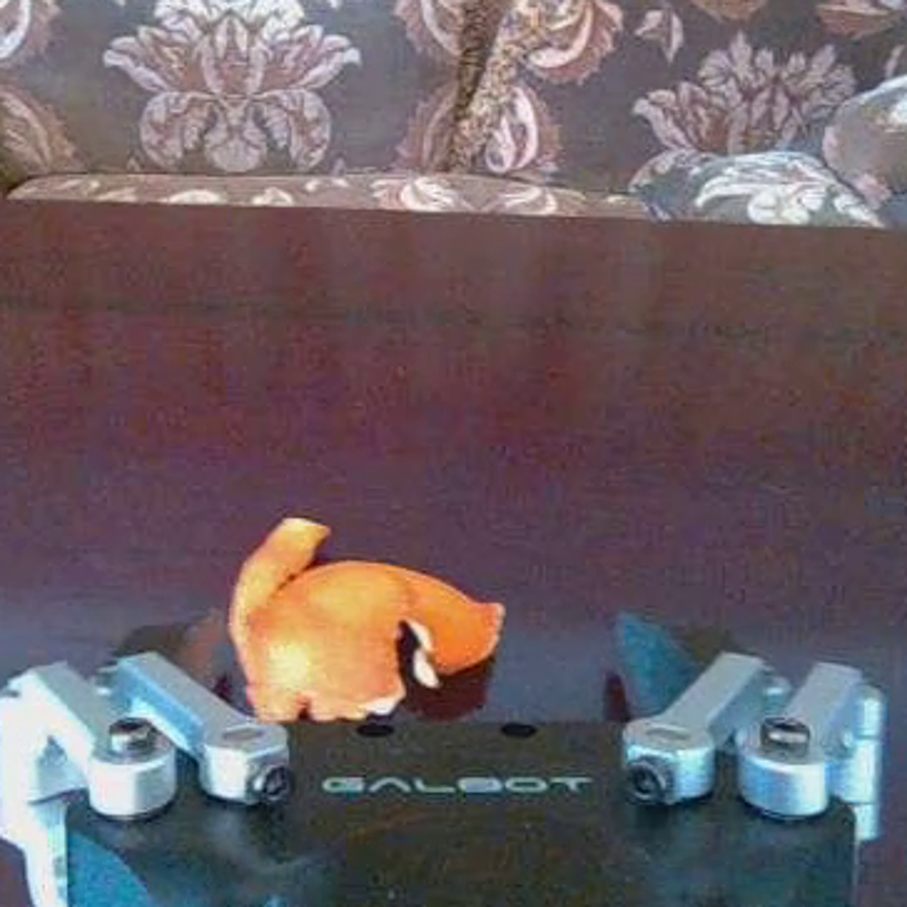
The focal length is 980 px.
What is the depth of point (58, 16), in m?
1.204
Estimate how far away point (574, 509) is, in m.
0.255
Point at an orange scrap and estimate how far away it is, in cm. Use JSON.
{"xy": [342, 634], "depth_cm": 21.0}
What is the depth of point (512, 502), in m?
0.258
